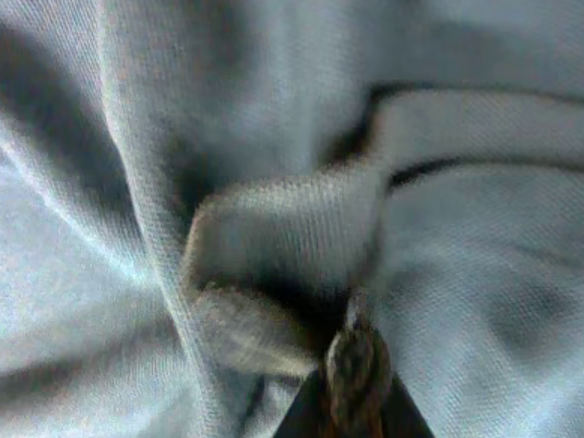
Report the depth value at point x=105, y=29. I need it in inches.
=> 4.7 inches
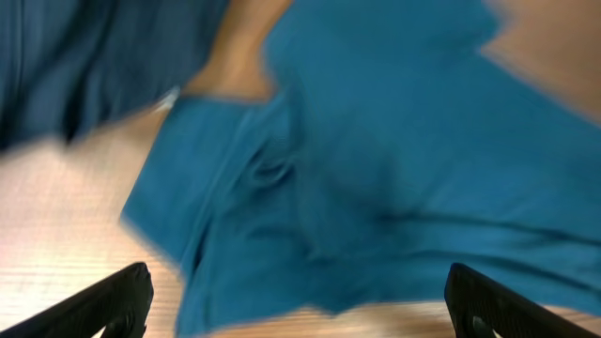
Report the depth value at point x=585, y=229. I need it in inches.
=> 19.8 inches
